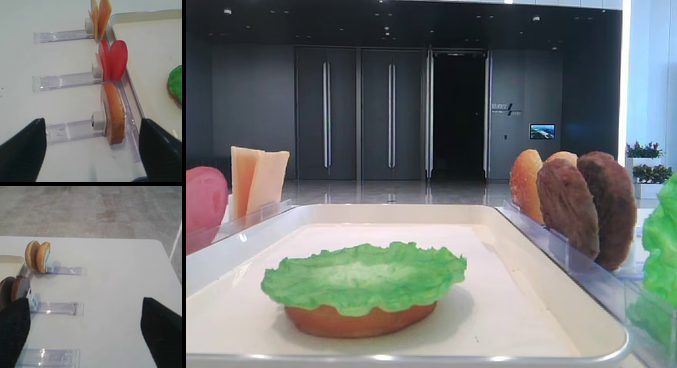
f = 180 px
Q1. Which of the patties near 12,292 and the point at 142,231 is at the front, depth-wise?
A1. The closer one is the patties near 12,292.

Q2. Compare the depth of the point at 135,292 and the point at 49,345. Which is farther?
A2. It would be the point at 135,292.

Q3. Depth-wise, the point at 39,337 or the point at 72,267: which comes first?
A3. The point at 39,337 is nearer the lens.

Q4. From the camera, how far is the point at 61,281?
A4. About 0.553 m from the camera.

